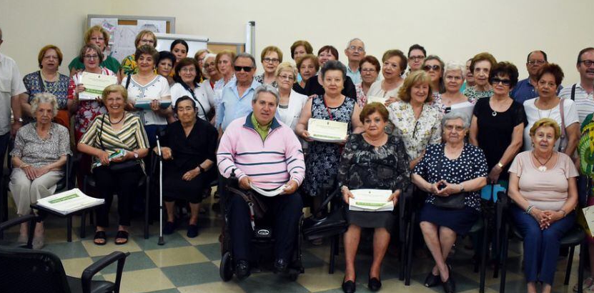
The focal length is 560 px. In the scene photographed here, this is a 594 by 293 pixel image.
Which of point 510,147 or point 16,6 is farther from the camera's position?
point 16,6

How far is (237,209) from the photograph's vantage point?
146 inches

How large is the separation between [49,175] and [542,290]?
146 inches

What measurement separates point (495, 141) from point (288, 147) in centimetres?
150

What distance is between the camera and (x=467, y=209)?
383cm

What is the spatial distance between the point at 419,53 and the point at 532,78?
106 centimetres

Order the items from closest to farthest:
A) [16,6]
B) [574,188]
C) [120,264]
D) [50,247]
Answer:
1. [120,264]
2. [574,188]
3. [50,247]
4. [16,6]

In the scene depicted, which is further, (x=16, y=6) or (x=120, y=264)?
(x=16, y=6)

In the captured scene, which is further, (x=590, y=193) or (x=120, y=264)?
(x=590, y=193)

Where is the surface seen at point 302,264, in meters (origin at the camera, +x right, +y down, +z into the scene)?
(0.04, 0.89, 4.26)

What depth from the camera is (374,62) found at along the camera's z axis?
16.1ft

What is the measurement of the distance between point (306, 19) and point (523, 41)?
2892 millimetres

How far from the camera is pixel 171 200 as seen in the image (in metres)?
4.85

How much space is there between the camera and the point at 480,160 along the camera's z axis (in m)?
3.86

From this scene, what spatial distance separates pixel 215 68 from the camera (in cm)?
572

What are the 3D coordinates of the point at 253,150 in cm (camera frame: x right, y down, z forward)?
(-31, 3, 400)

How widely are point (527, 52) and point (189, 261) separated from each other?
17.4 feet

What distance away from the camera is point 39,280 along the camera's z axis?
2233 millimetres

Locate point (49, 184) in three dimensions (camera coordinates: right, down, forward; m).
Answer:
(-1.95, 0.30, 4.51)

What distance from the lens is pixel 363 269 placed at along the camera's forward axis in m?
4.17

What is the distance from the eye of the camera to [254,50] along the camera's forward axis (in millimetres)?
7862

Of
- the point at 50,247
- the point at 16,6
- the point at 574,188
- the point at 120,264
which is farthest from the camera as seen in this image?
the point at 16,6

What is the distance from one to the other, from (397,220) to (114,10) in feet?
19.4
